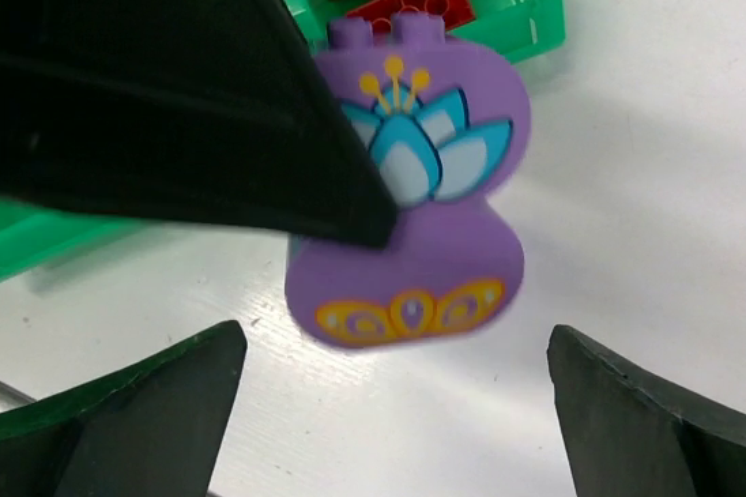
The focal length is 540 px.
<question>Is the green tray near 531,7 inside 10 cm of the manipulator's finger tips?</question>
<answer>No</answer>
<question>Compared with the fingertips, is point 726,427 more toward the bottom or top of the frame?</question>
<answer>Bottom</answer>
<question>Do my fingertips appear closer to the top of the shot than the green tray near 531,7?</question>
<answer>No</answer>
